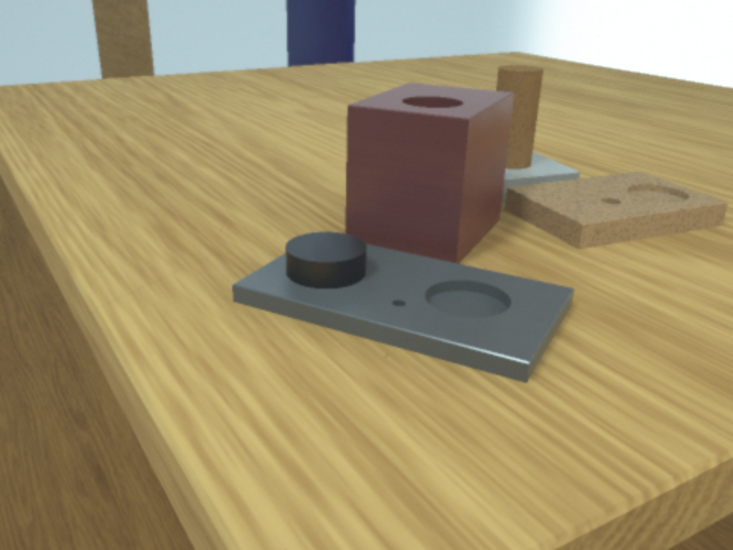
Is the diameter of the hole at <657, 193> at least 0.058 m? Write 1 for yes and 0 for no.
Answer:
0
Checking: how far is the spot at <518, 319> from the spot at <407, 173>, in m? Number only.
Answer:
0.094
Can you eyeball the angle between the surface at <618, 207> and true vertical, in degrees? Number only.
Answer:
86
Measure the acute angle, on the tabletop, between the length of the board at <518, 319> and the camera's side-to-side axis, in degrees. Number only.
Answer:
27
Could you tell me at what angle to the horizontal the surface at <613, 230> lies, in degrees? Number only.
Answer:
90
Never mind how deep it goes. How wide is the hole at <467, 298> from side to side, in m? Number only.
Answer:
0.034
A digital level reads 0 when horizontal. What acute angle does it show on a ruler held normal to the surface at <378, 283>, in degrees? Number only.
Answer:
90
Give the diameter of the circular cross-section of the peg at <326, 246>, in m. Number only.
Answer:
0.034
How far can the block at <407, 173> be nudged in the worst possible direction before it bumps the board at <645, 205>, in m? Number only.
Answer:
0.013
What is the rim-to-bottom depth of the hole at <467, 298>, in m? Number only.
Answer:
0.005
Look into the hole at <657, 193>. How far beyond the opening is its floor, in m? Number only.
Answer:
0.004
